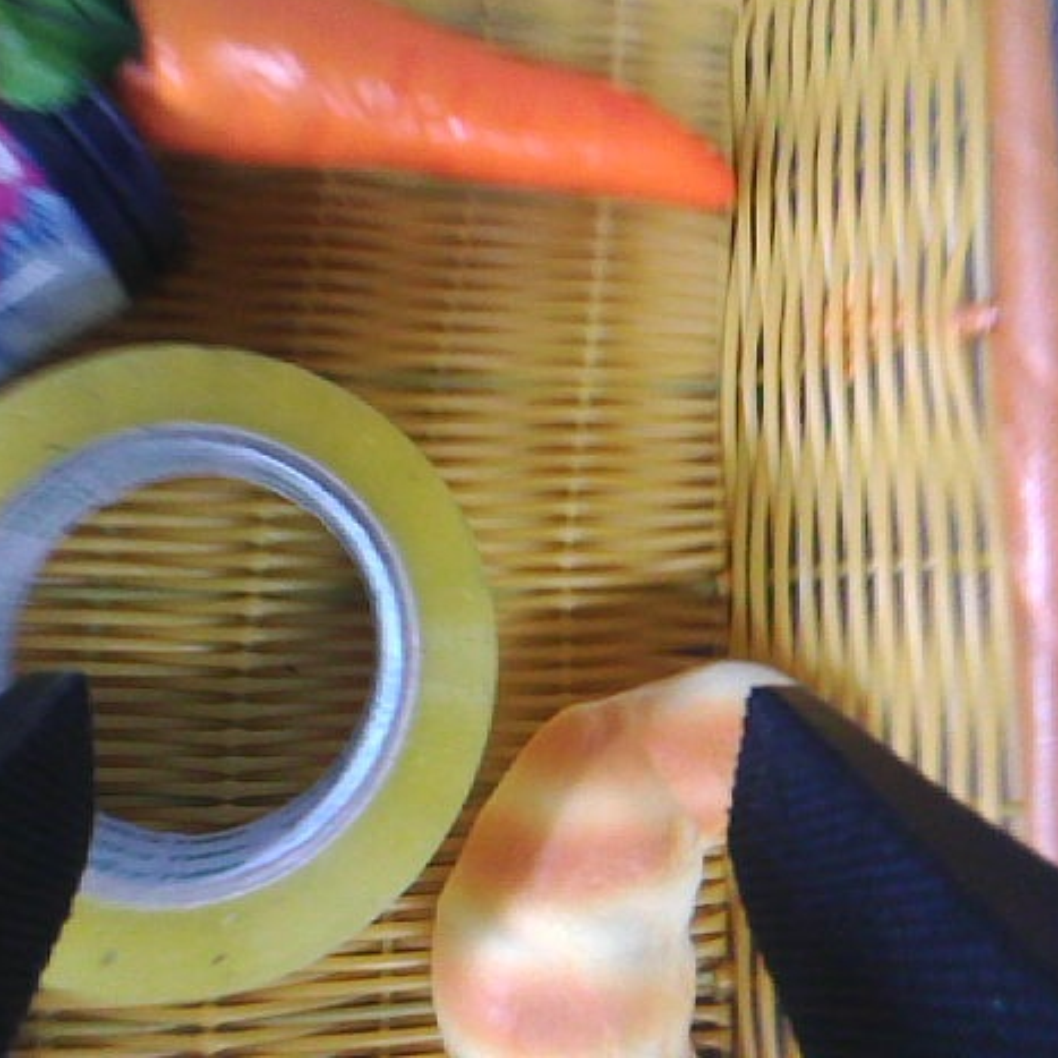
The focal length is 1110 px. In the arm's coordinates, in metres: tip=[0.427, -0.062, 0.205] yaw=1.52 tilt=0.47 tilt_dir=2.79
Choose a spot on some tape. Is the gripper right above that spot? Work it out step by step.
Tape: pixel (182, 916)
Spot straight below the gripper: (374, 709)
Offset right in the image ≈ -0.033 m
Offset up in the image ≈ -0.033 m
Image right, in the arm's axes = (cos(yaw), sin(yaw)) = (cos(1.52), sin(1.52)) = (0.051, 0.999)
Image up, in the arm's axes = (-sin(yaw), cos(yaw)) = (-0.999, 0.051)
Move = offset right * image right + offset up * image up = -0.033 * (0.051, 0.999) + (-0.033) * (-0.999, 0.051) = (0.031, -0.035) m
New position = tip + move = (0.427, -0.062) + (0.031, -0.035) = (0.458, -0.097) m
Distance to move = sqrt(0.031^2 + (-0.035)^2) = 0.047 m
Lined up (within 0.02 m)? 0.047 >= 0.02, so no
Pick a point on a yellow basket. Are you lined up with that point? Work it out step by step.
Yellow basket: pixel (771, 433)
Spot straight below the gripper: (374, 709)
Offset right in the image ≈ 0.095 m
Offset up in the image ≈ 0.055 m
Image right, in the arm's axes = (cos(yaw), sin(yaw)) = (cos(1.52), sin(1.52)) = (0.051, 0.999)
Image up, in the arm's axes = (-sin(yaw), cos(yaw)) = (-0.999, 0.051)
Move = offset right * image right + offset up * image up = 0.095 * (0.051, 0.999) + 0.055 * (-0.999, 0.051) = (-0.050, 0.098) m
New position = tip + move = (0.427, -0.062) + (-0.050, 0.098) = (0.377, 0.036) m
Distance to move = sqrt((-0.050)^2 + 0.098^2) = 0.110 m
Lined up (within 0.02 m)? 0.110 >= 0.02, so no
